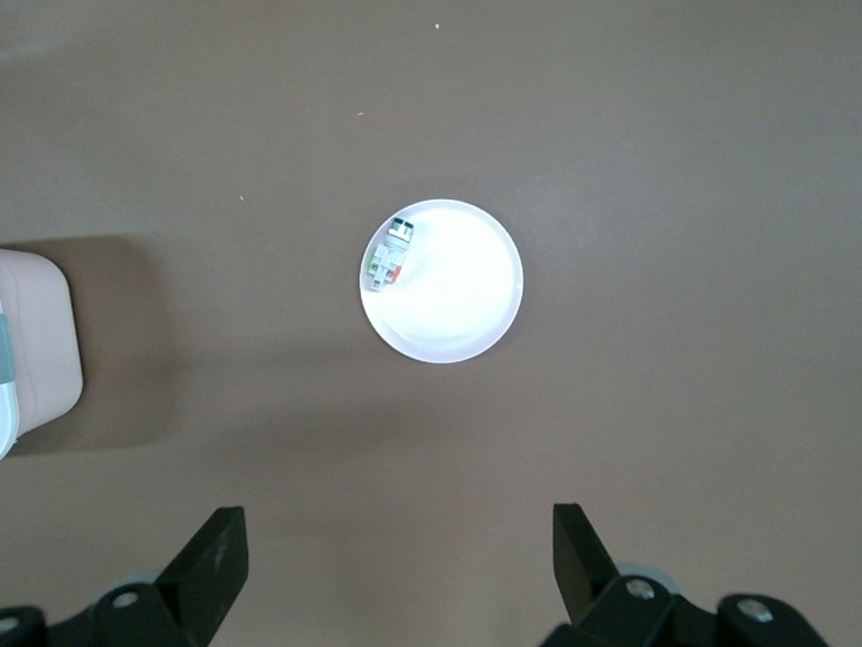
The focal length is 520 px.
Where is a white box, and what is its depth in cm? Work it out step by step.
Location: (41, 360)
Edges: (41, 256), (41, 423)
Span in pixels = 423 − 256 = 167 px
Actual span ≈ 18.7 cm
Depth = focal length × actual span ÷ span in pixels = 520 × 18.7 ÷ 167 = 58.2 cm
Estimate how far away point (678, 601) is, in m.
0.104
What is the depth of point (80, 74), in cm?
59.9
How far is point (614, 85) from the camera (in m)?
0.581
